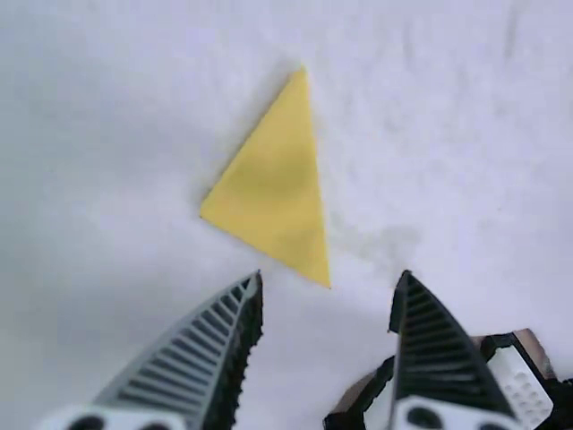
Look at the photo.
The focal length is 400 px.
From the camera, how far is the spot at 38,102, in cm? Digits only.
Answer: 13.7
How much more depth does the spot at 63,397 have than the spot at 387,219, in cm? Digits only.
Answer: 4.6
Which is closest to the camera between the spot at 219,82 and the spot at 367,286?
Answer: spot at 219,82
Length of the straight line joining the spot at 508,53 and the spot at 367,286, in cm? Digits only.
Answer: 11.3
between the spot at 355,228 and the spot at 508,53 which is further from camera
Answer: spot at 355,228
